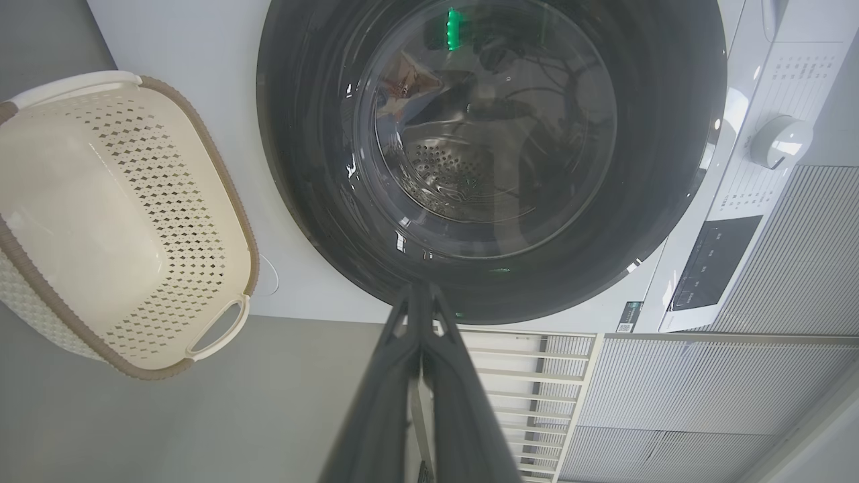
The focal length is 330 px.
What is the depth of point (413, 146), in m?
0.385
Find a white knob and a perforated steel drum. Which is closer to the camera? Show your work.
White knob: pixel (778, 140), depth ≈ 29.2 cm
Perforated steel drum: pixel (443, 174), depth ≈ 39.7 cm
Depths: 29.2 < 39.7
Closer to the camera: white knob
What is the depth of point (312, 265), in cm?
47.6
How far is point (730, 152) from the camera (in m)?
0.315
